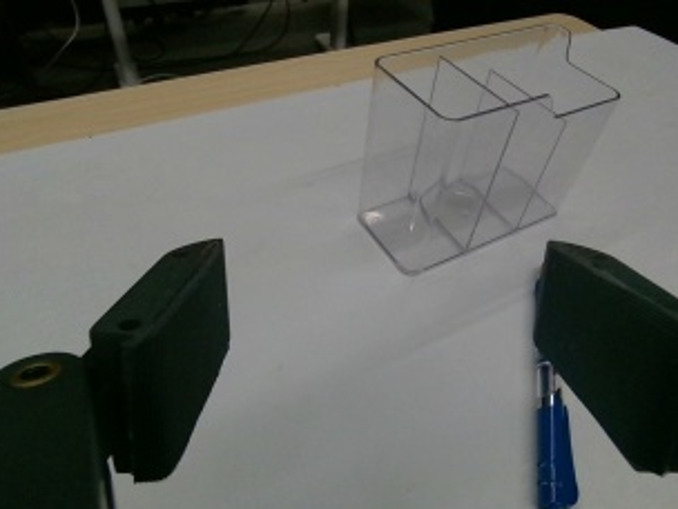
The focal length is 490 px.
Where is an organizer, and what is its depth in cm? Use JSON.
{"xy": [489, 112], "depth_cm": 20.9}
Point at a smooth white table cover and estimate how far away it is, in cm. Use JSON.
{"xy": [364, 438], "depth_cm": 21.1}
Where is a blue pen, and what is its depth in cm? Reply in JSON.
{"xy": [558, 490], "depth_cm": 19.5}
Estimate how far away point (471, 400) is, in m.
0.23
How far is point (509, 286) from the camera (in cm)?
27.7
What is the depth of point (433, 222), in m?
0.25
